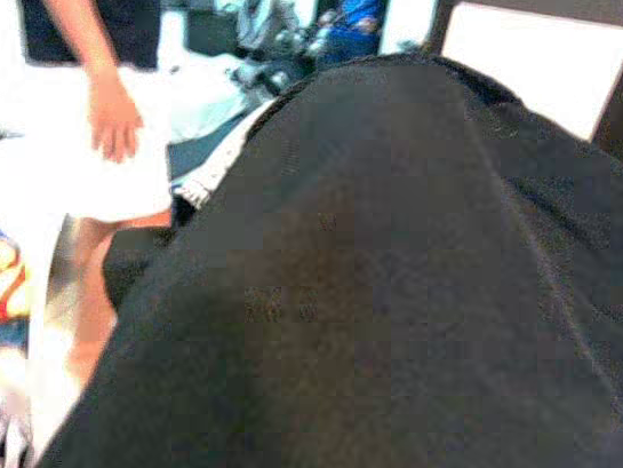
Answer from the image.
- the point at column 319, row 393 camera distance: 7cm
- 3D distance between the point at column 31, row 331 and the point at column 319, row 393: 58cm
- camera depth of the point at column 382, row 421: 6cm
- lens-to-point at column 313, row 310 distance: 7cm
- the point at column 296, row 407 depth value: 6cm
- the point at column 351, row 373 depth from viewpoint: 7cm
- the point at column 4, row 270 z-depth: 55cm
